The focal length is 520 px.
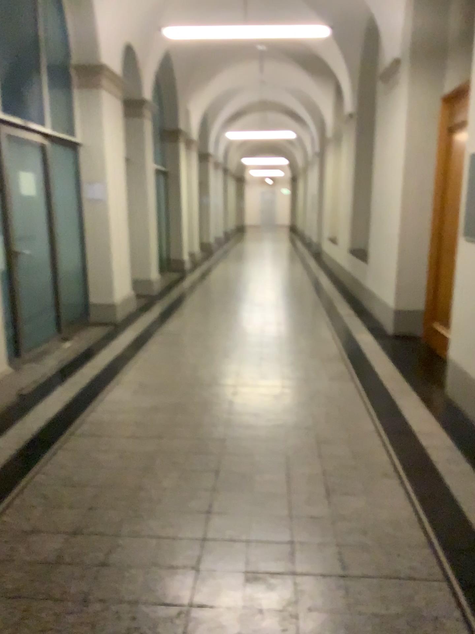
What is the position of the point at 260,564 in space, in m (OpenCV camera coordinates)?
(0.10, 1.06, 2.17)

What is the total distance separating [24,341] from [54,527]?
8.87 feet

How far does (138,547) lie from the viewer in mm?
2293

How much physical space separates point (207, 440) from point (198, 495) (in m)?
0.63

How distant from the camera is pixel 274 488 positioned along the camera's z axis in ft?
9.04

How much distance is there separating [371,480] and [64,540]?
159 cm

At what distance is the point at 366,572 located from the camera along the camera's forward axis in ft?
7.02

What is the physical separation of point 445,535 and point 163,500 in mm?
1350

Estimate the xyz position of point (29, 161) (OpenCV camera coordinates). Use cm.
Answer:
(-197, -142, 497)

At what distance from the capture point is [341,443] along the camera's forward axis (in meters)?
3.26

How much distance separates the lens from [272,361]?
4.81 m

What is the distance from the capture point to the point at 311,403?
3893mm

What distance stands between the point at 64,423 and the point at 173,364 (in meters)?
1.36

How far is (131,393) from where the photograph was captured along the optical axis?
4.07 metres

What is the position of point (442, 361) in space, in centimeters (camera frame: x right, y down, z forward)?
(182, 45, 461)

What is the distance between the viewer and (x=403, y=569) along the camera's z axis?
84.9 inches

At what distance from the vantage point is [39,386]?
14.0ft

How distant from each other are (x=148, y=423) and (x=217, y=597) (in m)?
1.67
